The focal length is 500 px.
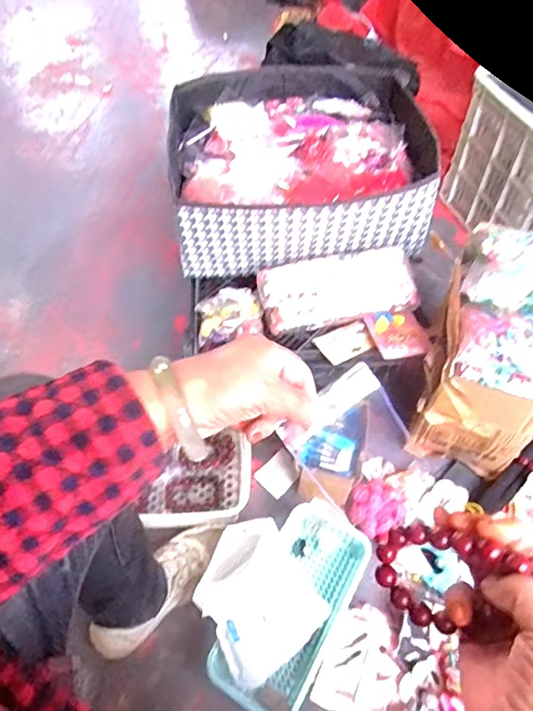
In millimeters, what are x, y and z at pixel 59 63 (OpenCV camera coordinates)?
(-663, -935, 1604)

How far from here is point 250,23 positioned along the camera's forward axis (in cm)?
195.2

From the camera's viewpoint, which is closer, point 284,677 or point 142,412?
point 142,412

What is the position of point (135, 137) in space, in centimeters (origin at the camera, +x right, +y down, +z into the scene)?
(-36.9, -61.2, 140.8)

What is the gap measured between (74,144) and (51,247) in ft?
1.333

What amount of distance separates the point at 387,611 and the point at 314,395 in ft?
1.659

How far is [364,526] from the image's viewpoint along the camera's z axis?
78.3cm

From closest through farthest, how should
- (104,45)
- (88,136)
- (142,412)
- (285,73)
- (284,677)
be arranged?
(142,412) < (284,677) < (285,73) < (88,136) < (104,45)

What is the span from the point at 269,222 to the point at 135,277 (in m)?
0.526

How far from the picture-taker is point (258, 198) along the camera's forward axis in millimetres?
735

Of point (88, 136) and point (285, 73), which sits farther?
point (88, 136)

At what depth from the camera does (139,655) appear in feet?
2.322

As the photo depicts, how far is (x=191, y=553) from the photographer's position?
0.716 metres

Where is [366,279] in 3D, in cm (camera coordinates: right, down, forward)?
(15.0, -11.4, 75.1)

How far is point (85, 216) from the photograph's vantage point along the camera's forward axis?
1.243 m

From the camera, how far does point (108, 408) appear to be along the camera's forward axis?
29.8 cm

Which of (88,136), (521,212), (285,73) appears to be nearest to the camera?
(285,73)

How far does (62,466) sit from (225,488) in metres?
0.568

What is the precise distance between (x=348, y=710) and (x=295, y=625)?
0.122m

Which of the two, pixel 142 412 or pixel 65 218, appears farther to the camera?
pixel 65 218

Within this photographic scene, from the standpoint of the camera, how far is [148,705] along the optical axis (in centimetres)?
66.9

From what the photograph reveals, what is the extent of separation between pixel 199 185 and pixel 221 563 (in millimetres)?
537

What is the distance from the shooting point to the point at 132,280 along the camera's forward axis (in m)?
1.143
